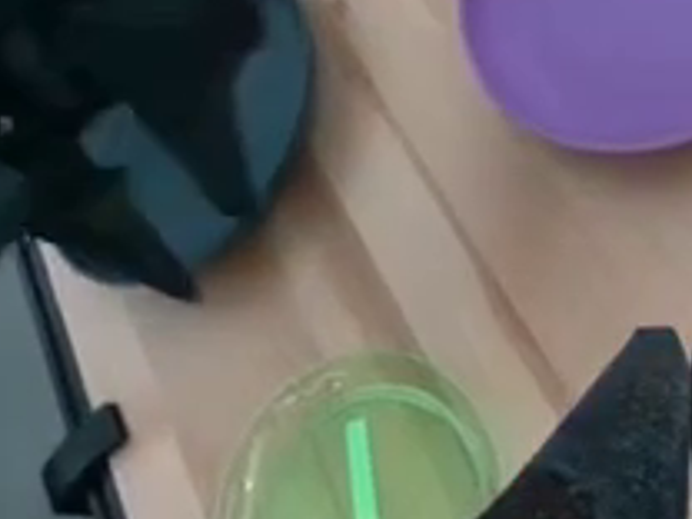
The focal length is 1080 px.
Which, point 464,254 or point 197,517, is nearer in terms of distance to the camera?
point 464,254

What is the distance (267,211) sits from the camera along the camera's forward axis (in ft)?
1.889

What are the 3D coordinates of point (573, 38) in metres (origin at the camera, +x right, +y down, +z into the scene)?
(0.103, -0.100, 0.473)

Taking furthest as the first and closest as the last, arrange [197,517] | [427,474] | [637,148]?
[197,517]
[427,474]
[637,148]

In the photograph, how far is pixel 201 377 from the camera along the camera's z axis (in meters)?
0.575

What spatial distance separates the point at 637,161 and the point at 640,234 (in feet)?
0.109

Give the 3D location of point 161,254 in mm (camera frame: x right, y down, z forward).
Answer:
(-65, -3, 423)

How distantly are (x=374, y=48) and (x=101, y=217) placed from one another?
0.718 ft

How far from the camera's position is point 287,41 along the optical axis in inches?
22.96

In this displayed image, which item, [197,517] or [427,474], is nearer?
[427,474]

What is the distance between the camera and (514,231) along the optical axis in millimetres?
478

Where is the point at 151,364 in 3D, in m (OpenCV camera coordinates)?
(-0.097, 0.053, 0.599)

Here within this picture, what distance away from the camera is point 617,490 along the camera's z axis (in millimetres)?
70

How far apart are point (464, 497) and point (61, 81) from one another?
0.228 meters

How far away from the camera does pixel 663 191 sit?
0.436 meters

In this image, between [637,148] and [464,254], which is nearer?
[637,148]

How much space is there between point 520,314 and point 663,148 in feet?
0.318

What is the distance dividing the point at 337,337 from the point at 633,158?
0.167 meters

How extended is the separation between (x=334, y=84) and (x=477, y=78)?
11.2cm

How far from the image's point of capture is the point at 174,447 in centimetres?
57.3

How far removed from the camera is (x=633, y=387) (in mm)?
90

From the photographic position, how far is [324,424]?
51.6cm

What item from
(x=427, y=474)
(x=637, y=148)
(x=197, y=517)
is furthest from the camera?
(x=197, y=517)
